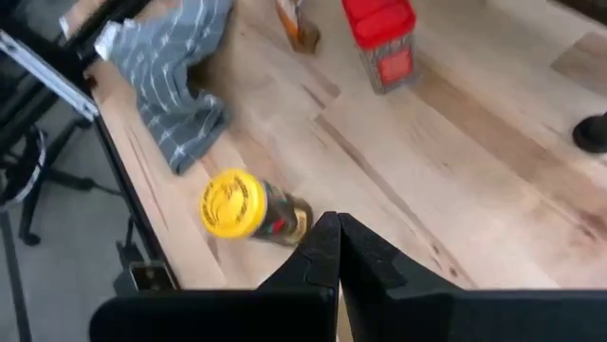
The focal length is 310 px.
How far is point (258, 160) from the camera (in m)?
0.341
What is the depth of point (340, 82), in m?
0.331
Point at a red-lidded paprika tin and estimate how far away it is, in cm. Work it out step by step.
Position in the image: (382, 19)
Edges: (360, 47), (413, 29)
Size in the image = √((413 - 360)² + (47 - 29)²) = 56 px
Real size ≈ 4.2 cm
Distance from the camera = focal length × real size / size in the image = 310 × 4.2 / 56 = 23.2 cm
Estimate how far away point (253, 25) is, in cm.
40.5
